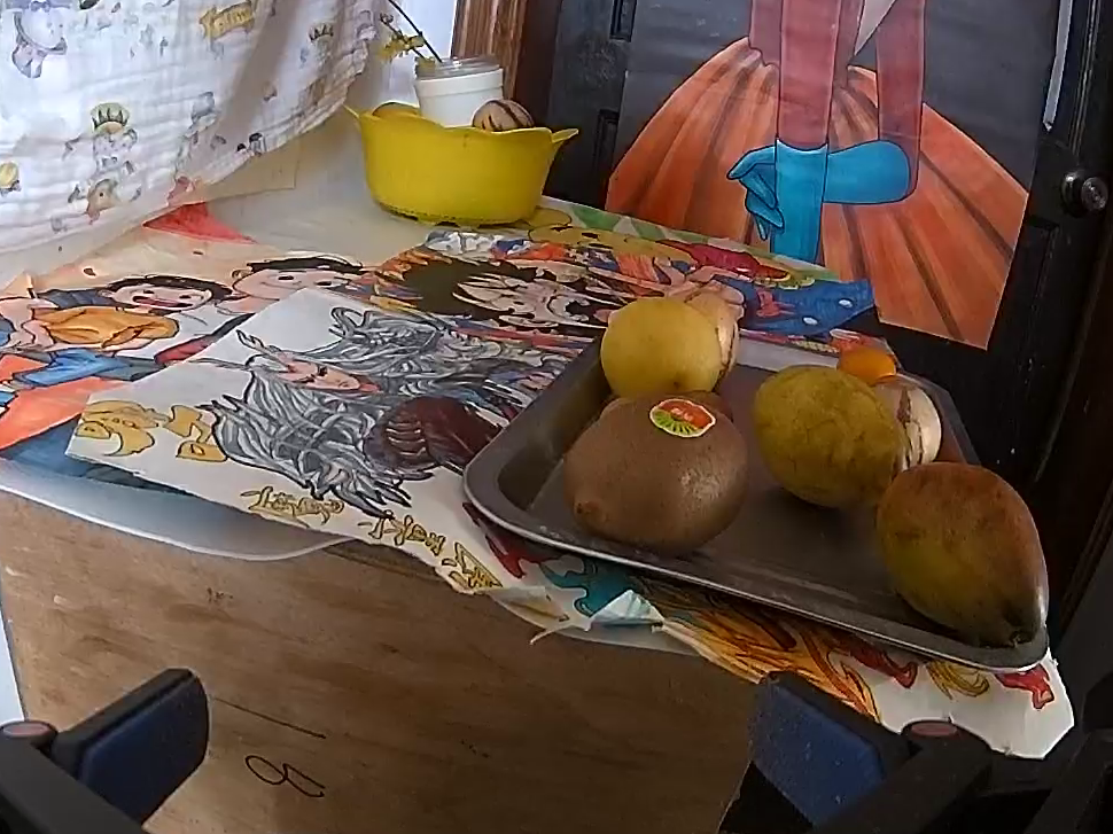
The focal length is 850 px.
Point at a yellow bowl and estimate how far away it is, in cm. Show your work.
Position in the image: (449, 174)
Edge pixels: (364, 155), (545, 182)
Apparent size = sqrt((545 - 364)^2 + (182 - 155)^2) = 183 px
Physical size ≈ 16.9 cm
Distance = focal length * physical size / apparent size = 850 * 16.9 / 183 = 78.5 cm
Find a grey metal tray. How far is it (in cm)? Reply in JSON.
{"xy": [800, 558], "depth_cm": 28.6}
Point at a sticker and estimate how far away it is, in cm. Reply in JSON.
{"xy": [685, 418], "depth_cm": 25.5}
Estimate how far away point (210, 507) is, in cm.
25.1
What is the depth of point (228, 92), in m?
0.53
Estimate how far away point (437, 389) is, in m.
0.36
